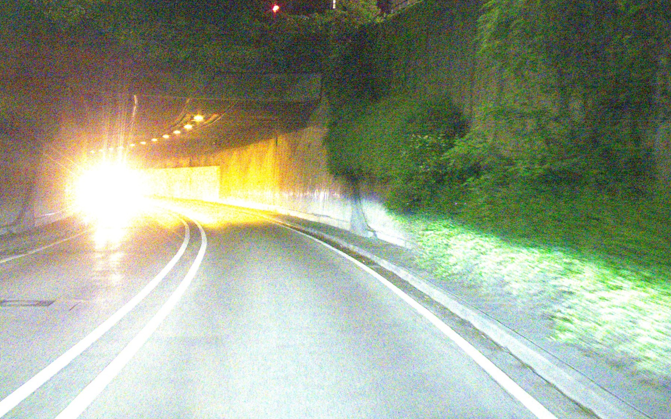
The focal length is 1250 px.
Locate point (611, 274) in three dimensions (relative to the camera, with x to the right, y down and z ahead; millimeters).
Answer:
(2285, 532, 10351)

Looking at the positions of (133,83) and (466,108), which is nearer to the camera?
(466,108)

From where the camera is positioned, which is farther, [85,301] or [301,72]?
[301,72]

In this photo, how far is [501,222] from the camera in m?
14.6

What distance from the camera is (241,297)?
16.7 metres

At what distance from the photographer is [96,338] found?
39.1 feet

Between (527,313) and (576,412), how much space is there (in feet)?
17.6

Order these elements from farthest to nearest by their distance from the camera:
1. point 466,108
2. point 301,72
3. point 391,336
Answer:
1. point 301,72
2. point 466,108
3. point 391,336

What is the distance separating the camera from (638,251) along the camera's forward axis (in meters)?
9.69

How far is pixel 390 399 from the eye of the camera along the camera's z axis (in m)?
8.91

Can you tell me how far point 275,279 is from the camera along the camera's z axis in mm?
20011

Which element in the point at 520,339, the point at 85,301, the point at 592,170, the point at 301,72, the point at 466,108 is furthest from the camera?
the point at 301,72

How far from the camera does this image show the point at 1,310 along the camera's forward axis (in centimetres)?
1415

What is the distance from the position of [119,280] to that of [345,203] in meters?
23.4

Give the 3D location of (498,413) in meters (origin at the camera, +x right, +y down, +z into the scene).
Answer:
(1.10, 1.38, 8.49)

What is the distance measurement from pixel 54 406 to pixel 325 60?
1555 inches

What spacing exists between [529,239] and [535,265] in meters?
0.67

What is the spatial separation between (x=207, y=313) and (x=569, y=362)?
5.46 meters

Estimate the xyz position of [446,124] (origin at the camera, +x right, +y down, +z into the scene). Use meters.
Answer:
(2.26, -1.71, 25.39)

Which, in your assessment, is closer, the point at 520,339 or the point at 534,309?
the point at 520,339

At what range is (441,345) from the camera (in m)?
12.0

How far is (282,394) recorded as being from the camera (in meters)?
8.87

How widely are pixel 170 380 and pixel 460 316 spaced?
20.1 ft
